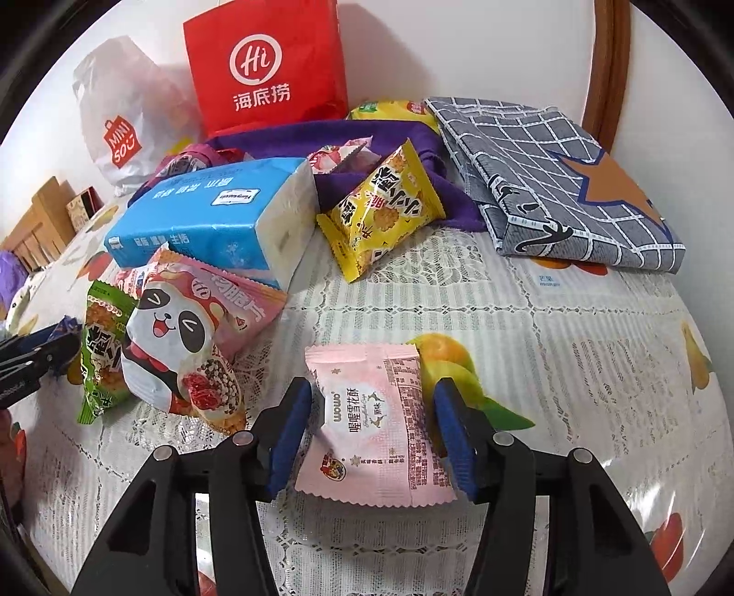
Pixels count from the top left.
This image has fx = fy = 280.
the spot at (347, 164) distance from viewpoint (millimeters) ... 230
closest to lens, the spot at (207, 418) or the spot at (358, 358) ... spot at (207, 418)
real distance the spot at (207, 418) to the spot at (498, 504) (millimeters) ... 101
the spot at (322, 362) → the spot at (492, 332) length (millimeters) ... 89
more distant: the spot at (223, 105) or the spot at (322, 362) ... spot at (223, 105)
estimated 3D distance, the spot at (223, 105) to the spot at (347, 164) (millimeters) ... 282
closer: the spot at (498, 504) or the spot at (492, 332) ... spot at (498, 504)
